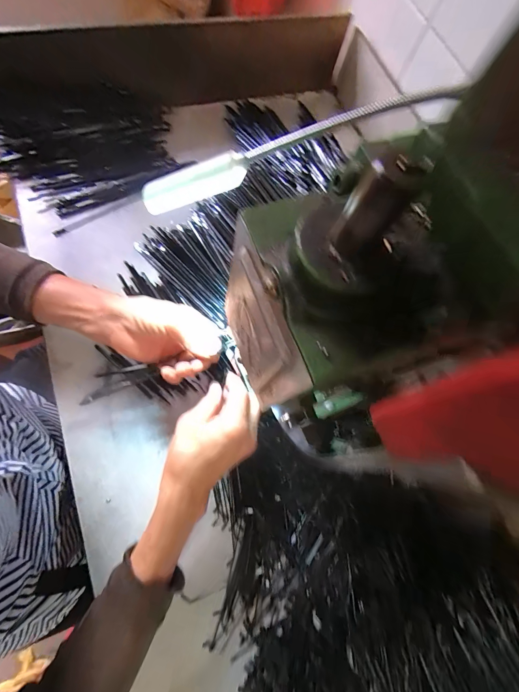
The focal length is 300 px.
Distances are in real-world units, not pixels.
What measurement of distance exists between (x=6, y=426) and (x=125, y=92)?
18.85 inches

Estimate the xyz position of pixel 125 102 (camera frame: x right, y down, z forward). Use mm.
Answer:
(-199, -362, 426)

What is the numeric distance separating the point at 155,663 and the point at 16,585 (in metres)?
0.153

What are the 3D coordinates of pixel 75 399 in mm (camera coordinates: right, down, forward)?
(-217, 62, 348)

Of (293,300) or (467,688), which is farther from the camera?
(467,688)

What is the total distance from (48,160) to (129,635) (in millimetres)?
559

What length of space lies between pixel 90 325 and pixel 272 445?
23.8 centimetres

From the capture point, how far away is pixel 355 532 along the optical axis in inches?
13.39

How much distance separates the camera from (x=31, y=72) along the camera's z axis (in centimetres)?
37.8

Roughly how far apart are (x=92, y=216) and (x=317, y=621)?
54.8 centimetres

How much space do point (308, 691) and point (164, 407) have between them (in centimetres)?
28.8

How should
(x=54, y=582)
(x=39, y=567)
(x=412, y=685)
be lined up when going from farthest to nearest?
(x=54, y=582), (x=39, y=567), (x=412, y=685)

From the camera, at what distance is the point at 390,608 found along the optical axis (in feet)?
0.986

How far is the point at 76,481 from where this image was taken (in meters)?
0.322

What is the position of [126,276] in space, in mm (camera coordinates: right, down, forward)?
(-179, -95, 395)

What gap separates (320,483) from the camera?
340mm

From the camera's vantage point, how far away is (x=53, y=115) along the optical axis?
1.315 ft

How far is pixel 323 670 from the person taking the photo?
0.275m

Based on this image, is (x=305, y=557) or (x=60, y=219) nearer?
(x=305, y=557)

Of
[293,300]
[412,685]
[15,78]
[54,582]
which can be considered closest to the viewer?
[293,300]

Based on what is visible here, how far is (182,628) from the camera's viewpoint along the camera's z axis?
1.004 feet

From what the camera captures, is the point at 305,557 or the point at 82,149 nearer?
the point at 305,557

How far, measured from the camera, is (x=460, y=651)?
27.9 cm
